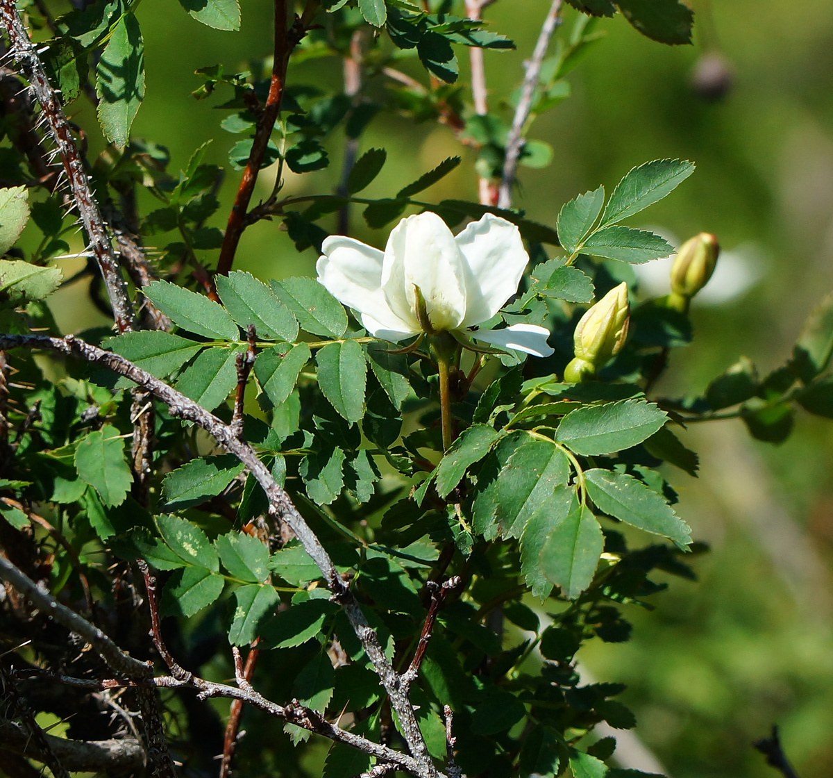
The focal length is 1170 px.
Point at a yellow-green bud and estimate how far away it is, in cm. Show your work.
Pixel: (600, 334)
Edge pixels: (573, 382), (626, 284)
Size in pixels = sqrt((626 - 573)**2 + (382 - 284)**2) = 111 px
True size ~ 2.1 cm
Depth = focal length * true size / size in pixels = 1170 * 2.1 / 111 = 22.1 cm
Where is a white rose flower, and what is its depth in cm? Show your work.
Pixel: (434, 280)
Edge pixels: (316, 267), (547, 330)
Size in pixels = sqrt((547 - 316)**2 + (330 - 267)**2) = 239 px
True size ~ 4.1 cm
Depth = focal length * true size / size in pixels = 1170 * 4.1 / 239 = 20.1 cm
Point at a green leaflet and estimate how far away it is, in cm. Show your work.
Pixel: (121, 80)
Edge pixels: (114, 142), (128, 13)
Size in pixels = sqrt((128 - 114)**2 + (142 - 13)**2) = 130 px
True size ~ 2.3 cm
Depth = focal length * true size / size in pixels = 1170 * 2.3 / 130 = 20.7 cm
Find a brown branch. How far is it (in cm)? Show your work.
Pixel: (429, 624)
Edge pixels: (405, 687), (453, 575)
Size in pixels = sqrt((453 - 405)**2 + (687 - 575)**2) = 122 px
True size ~ 1.9 cm
Depth = focal length * true size / size in pixels = 1170 * 1.9 / 122 = 18.2 cm
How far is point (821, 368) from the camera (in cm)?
29.1
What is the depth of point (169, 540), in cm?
21.2
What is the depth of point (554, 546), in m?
0.19
